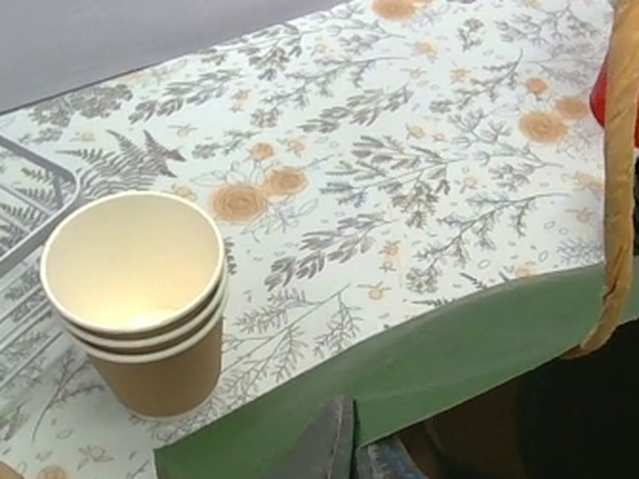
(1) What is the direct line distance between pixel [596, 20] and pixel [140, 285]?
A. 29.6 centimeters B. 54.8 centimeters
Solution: B
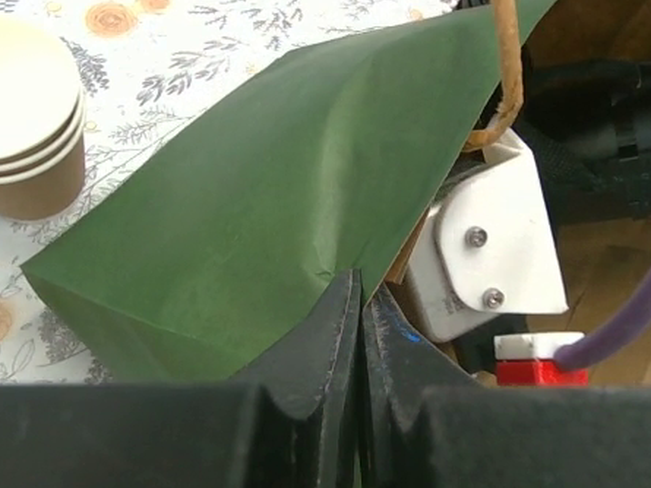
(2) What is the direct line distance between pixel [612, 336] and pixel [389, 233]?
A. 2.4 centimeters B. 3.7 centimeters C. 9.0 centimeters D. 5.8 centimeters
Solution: D
